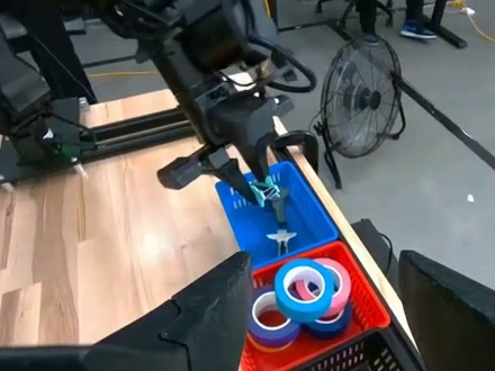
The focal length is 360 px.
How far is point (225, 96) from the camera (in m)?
0.393
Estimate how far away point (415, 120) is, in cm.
215.8
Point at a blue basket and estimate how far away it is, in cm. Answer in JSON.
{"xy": [252, 219], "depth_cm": 52.8}
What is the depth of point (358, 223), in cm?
99.6
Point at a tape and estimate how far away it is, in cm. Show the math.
Location: (303, 310)
Edges: (304, 259), (304, 322)
Size in the image = 322 - 259 = 63 px
Real size ≈ 6.5 cm
Distance = focal length · real size / size in the image = 360 · 6.5 / 63 = 37.1 cm
